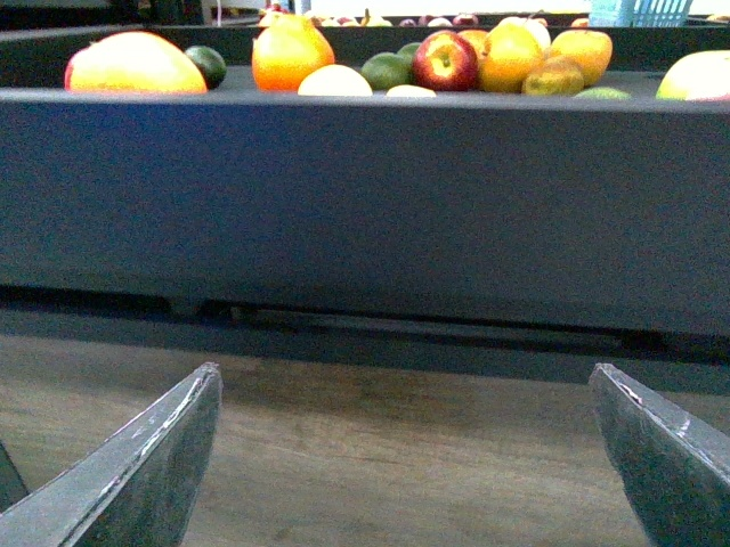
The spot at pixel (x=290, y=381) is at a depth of 30.2 centimeters.
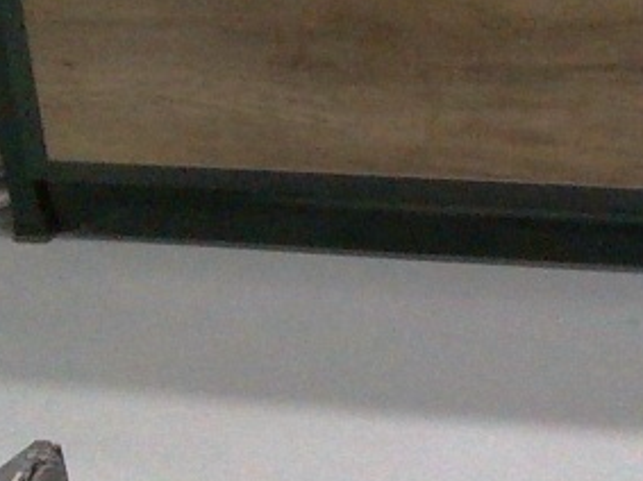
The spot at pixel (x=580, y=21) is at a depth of 98.0 centimeters.
